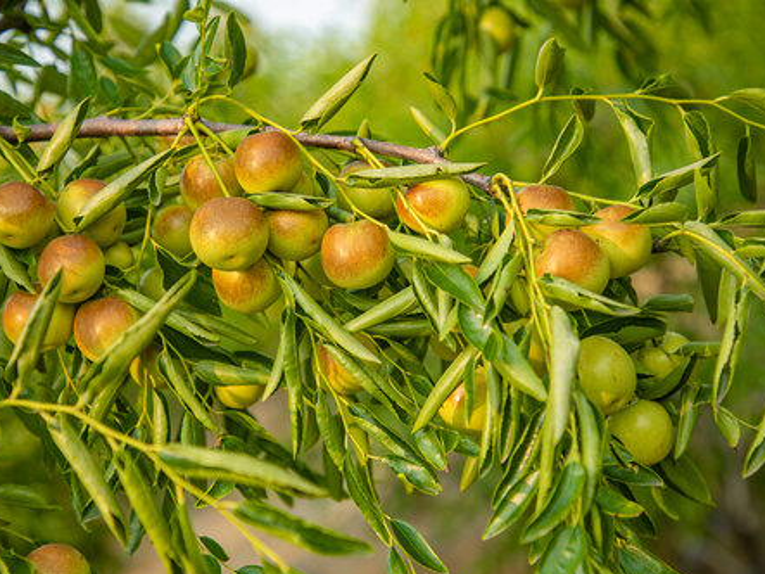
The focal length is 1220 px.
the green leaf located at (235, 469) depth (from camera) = 38.7 centimeters.
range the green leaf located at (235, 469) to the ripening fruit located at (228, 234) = 10.3 centimeters.
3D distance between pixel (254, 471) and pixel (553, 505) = 9.8 centimeters.
